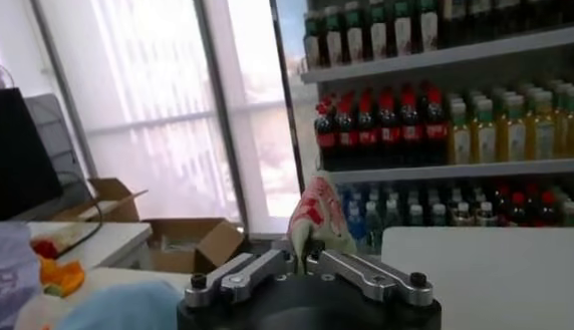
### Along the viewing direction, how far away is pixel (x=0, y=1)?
2.133 metres or so.

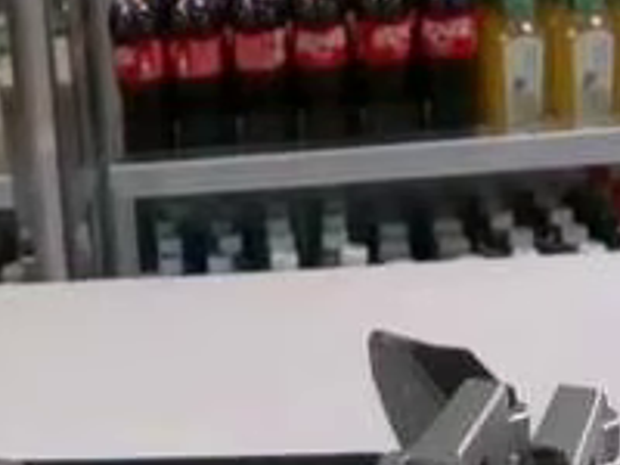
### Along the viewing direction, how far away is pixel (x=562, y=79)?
1.194 metres or so.

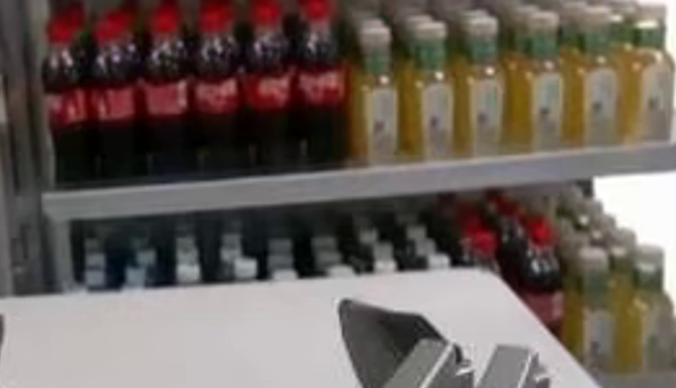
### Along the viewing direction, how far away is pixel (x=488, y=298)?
0.643 metres or so.

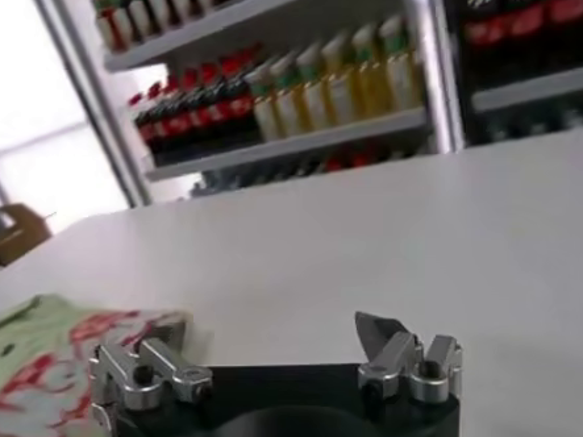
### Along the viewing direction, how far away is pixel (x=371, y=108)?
1.100 metres or so.

